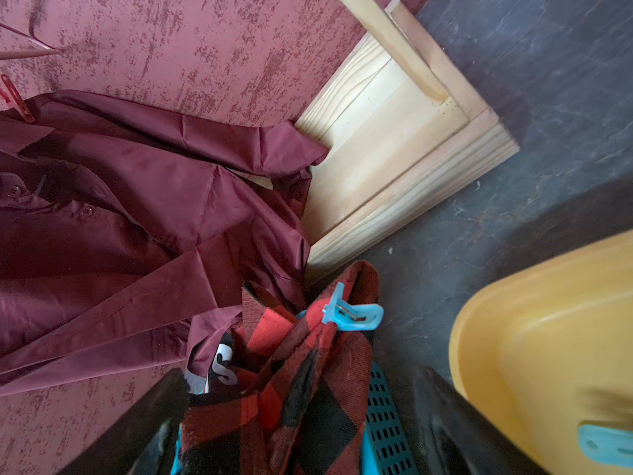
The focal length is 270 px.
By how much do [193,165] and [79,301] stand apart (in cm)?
21.4

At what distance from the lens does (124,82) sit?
1.252ft

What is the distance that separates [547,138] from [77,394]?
0.929 meters

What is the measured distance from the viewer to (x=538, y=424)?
0.630ft

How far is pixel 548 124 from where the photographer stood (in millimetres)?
233

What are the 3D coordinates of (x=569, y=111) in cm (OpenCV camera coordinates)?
(19.9, -9.3, 22.5)

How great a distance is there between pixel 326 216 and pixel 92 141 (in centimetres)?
33.5

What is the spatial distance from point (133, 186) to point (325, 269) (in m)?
0.286

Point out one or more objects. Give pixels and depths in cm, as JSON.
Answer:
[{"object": "teal clothespin", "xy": [353, 316], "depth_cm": 17.3}]

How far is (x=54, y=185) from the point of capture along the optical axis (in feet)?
0.965

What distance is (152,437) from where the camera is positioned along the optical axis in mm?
73

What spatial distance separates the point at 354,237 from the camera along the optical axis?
0.309 metres

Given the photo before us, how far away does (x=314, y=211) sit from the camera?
1.402 ft

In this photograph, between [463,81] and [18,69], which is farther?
[18,69]

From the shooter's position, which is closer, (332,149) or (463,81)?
(463,81)

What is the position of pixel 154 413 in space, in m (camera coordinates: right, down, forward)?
(-0.046, 0.046, 0.072)

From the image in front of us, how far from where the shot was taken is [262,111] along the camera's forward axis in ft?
1.514

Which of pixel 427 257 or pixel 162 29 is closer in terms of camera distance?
pixel 427 257
